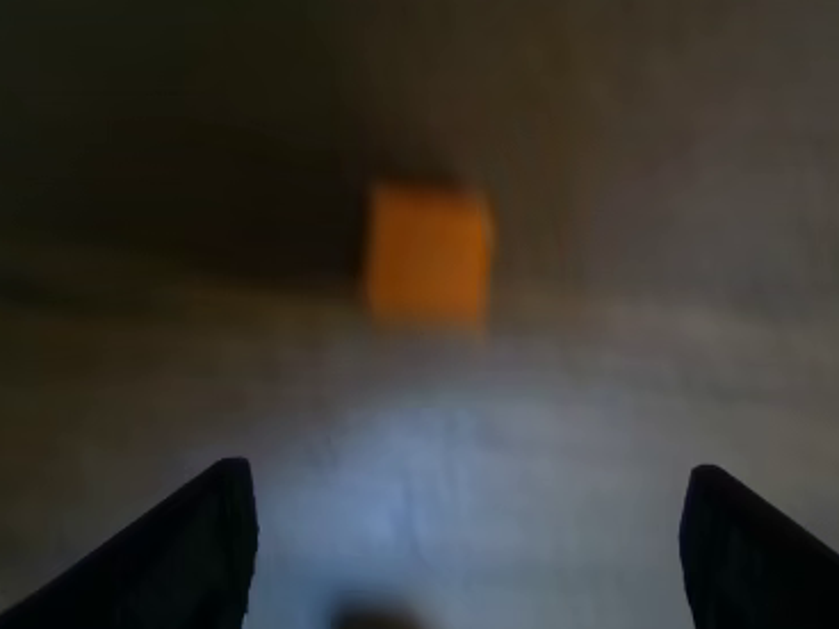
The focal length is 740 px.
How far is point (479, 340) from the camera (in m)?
0.20
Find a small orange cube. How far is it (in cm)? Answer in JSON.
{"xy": [427, 258], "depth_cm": 16.6}
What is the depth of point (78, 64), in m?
0.18
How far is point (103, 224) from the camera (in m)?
0.18
